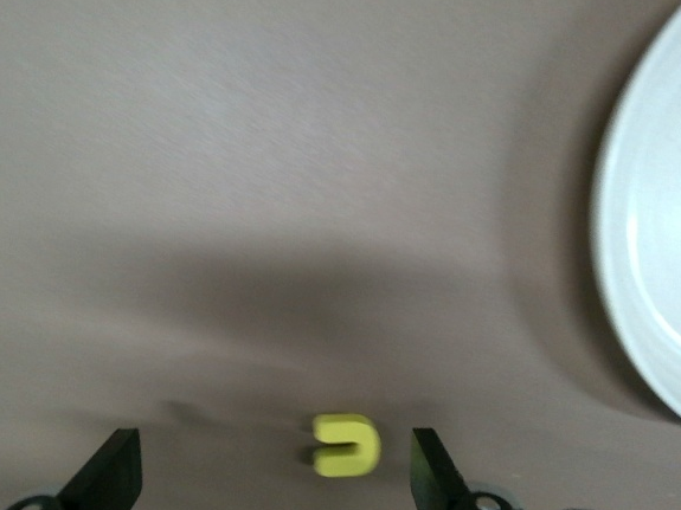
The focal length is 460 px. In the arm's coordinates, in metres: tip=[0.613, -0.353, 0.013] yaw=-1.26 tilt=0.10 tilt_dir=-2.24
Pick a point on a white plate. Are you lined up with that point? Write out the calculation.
White plate: pixel (644, 270)
Spot straight below the gripper: (277, 409)
Gap right in the image ≈ 0.144 m
Gap up in the image ≈ 0.053 m
Image right, in the arm's axes = (cos(yaw), sin(yaw)) = (cos(-1.26), sin(-1.26)) = (0.306, -0.952)
Image up, in the arm's axes = (-sin(yaw), cos(yaw)) = (0.952, 0.306)
Move = gap right * image right + gap up * image up = 0.144 * (0.306, -0.952) + 0.053 * (0.952, 0.306) = (0.095, -0.121) m
Goal = tip + move = (0.613, -0.353) + (0.095, -0.121) = (0.708, -0.474) m
Length of the move = sqrt(0.095^2 + (-0.121)^2) = 0.154 m
Lined up (within 0.02 m)? 0.154 >= 0.02, so no
